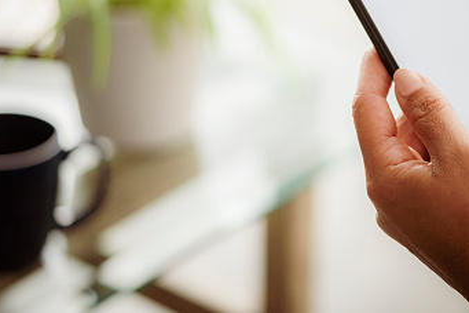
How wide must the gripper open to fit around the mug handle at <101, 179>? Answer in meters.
About 0.042 meters.
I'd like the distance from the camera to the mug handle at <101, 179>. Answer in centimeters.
About 76.8 centimeters.
